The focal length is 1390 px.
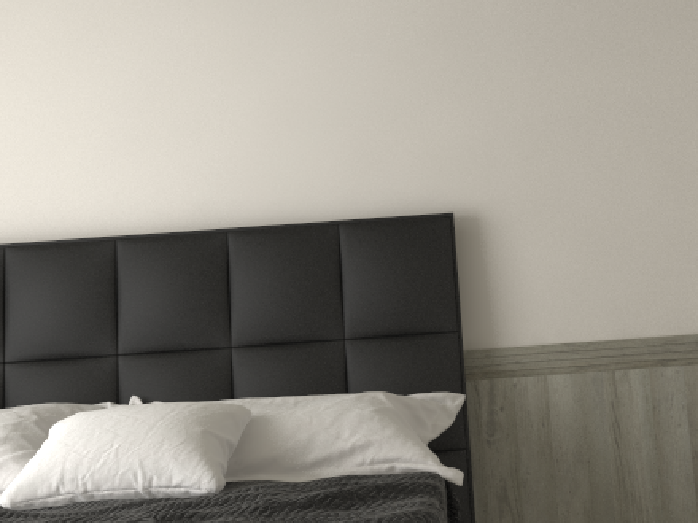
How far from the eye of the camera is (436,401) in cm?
479

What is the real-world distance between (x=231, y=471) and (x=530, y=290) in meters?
1.32

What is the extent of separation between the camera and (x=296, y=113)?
5115 millimetres

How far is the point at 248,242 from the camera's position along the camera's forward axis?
16.4ft

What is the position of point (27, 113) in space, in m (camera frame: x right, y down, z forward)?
(-1.18, -0.55, 5.20)

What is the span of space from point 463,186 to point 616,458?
3.62ft

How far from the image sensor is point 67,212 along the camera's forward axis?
5.16m

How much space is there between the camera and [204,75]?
515 cm

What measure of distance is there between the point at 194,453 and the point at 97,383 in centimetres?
105

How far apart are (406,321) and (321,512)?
165 centimetres

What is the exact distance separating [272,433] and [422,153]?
1.26 meters

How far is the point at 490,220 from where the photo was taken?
5.03 m

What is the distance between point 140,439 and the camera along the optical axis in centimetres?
407

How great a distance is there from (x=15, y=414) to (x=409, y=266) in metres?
1.39

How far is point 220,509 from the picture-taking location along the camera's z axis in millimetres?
3435

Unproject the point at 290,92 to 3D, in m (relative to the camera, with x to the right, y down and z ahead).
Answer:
(-0.22, -0.62, 5.12)

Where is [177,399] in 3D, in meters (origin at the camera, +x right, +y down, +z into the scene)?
(-0.59, 0.47, 4.90)

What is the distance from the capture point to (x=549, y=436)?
495 cm
